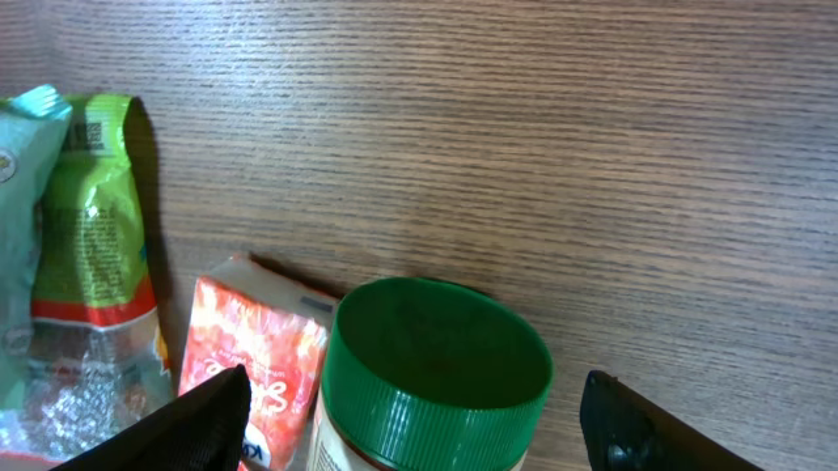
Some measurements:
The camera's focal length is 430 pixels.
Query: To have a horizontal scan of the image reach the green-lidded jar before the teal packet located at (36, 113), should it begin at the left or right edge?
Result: Right
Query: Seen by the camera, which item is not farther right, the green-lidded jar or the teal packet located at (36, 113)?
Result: The teal packet
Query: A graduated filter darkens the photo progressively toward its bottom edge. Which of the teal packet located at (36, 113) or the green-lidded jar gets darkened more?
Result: The green-lidded jar
